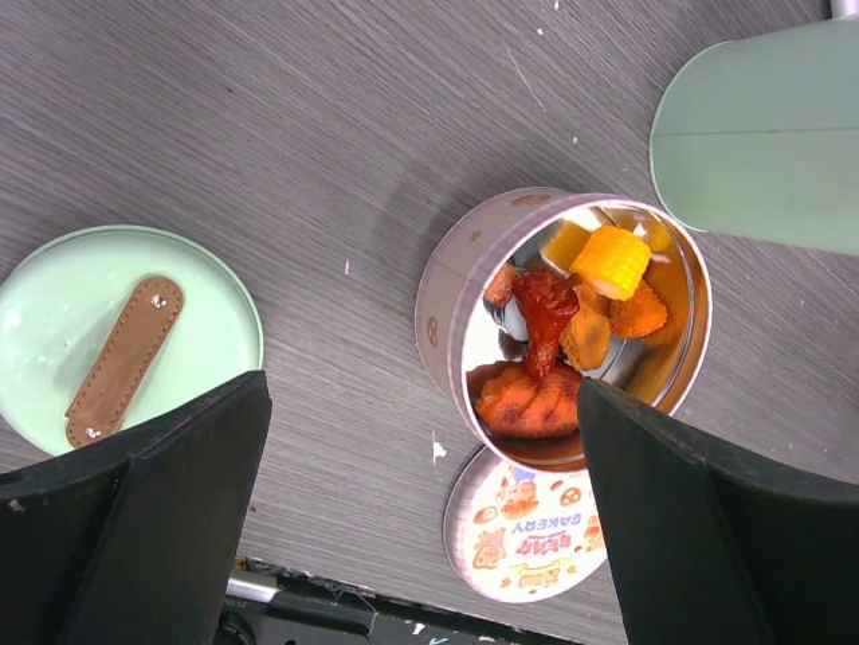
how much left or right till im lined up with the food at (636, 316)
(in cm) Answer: Right by 11 cm.
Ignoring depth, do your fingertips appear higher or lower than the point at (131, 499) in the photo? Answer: Higher.
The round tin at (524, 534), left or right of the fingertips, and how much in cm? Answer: Right by 6 cm.
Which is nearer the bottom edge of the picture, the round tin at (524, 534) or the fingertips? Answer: The round tin at (524, 534).
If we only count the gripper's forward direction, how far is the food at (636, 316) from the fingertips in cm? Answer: 10 cm.
